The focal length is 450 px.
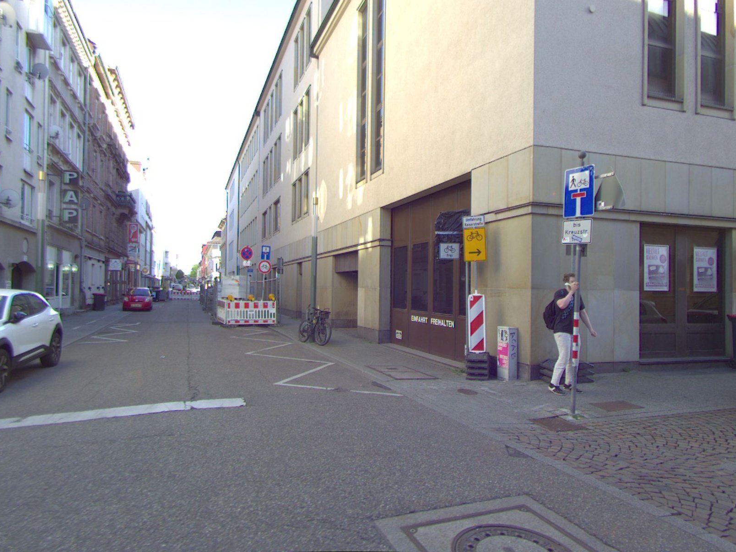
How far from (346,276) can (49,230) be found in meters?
13.5

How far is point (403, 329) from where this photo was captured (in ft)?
43.8

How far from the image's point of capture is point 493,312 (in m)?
8.84

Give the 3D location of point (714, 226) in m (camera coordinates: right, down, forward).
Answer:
(7.13, -0.99, 9.61)

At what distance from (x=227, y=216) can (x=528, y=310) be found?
63.3 m

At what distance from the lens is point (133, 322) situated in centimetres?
1923

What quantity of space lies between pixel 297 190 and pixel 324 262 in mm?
6779

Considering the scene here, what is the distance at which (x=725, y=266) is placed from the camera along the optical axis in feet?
31.7

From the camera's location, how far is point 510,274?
8.44m

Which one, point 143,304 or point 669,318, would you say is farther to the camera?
point 143,304

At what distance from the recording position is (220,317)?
774 inches

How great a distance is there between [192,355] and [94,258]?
24.5 metres

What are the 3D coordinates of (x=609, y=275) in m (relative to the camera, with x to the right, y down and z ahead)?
(4.51, -0.01, 8.63)

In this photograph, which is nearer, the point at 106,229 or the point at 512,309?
the point at 512,309

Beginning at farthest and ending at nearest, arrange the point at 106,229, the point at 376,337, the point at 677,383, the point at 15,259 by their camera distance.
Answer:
the point at 106,229
the point at 15,259
the point at 376,337
the point at 677,383

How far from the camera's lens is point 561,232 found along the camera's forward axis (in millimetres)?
6193

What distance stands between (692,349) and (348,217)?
10.8m

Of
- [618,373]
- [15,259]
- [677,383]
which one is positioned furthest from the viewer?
[15,259]

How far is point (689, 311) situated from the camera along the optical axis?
9.59 m

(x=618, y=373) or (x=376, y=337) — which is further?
(x=376, y=337)

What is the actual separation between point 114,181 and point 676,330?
1608 inches

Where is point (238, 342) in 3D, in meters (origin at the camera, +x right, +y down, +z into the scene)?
(-3.69, 1.82, 12.69)

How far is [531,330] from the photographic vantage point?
8.07 meters
